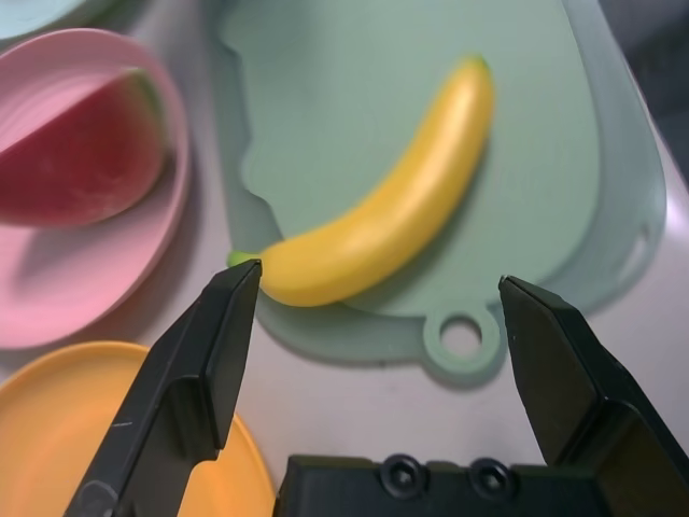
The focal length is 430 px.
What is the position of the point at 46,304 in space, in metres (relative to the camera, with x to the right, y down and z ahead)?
(-0.175, 0.025, 0.248)

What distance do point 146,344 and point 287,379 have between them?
8.8 cm

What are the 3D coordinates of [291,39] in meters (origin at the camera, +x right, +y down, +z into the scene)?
(-0.032, -0.134, 0.255)

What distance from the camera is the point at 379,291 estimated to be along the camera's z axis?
209mm

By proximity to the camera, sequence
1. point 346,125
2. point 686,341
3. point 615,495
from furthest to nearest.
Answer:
point 346,125
point 686,341
point 615,495

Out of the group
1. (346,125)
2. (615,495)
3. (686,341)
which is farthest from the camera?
(346,125)

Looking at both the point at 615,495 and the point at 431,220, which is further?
the point at 431,220

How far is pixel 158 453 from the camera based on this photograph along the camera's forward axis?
0.07 m

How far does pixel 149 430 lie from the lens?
0.225 feet

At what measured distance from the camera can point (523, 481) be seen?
0.194 ft

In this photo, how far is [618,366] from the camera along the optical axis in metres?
0.08

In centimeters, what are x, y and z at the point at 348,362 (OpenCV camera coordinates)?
(0.2, 5.0, 20.8)

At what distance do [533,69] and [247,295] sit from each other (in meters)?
0.19

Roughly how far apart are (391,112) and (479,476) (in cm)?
20.0

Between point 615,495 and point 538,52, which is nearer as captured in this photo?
point 615,495

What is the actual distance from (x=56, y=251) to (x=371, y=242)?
207mm

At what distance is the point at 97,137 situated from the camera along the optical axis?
21.7 centimetres

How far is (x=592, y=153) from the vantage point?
0.642 ft

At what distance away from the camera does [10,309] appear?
0.828 feet

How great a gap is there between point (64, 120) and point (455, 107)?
0.618 feet

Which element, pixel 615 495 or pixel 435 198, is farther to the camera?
pixel 435 198

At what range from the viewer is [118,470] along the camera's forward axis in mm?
62

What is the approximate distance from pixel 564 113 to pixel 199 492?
10.20 inches
